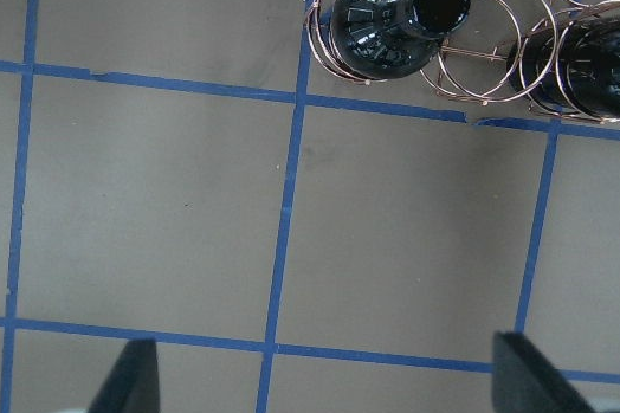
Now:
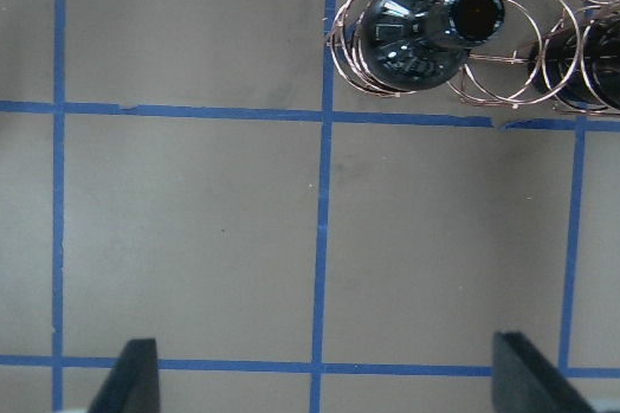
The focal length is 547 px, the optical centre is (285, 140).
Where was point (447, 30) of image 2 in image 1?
[410, 18]
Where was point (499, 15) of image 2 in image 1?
[465, 8]
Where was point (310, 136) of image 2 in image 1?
[281, 117]
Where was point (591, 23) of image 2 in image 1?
[569, 24]
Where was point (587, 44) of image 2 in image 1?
[563, 46]
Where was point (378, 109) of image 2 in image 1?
[352, 95]
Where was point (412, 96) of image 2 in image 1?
[386, 85]
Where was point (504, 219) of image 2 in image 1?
[469, 215]
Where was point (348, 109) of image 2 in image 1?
[322, 93]
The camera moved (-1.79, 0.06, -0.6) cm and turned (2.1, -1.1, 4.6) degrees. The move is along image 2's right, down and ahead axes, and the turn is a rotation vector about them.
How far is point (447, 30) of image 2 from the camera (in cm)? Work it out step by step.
Same point in image 1: (410, 18)
Lens distortion: small
Corrected for the turn = (410, 18) rotated by (-2.1, 1.1, -4.6) degrees = (411, 28)
Parallax in x = 411 - 447 = -36 px
Pixels from centre = 411 - 285 = 126 px
Depth = (focal length · move right - pixels from centre · move ahead) / parallax = (547 · (-1.79) - 126 · (-0.6)) / (-36) = (-979.13 - (-75.6)) / (-36) = -903.53 / (-36) = 25.1 cm
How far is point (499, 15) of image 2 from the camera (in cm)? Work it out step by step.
Same point in image 1: (465, 8)
Lens distortion: small
Corrected for the turn = (465, 8) rotated by (-2.1, 1.1, -4.6) degrees = (465, 14)
Parallax in x = 465 - 499 = -34 px
Pixels from centre = 465 - 285 = 180 px
Depth = (focal length · move right - pixels from centre · move ahead) / parallax = (547 · (-1.79) - 180 · (-0.6)) / (-34) = (-979.13 - (-108)) / (-34) = -871.13 / (-34) = 25.6 cm
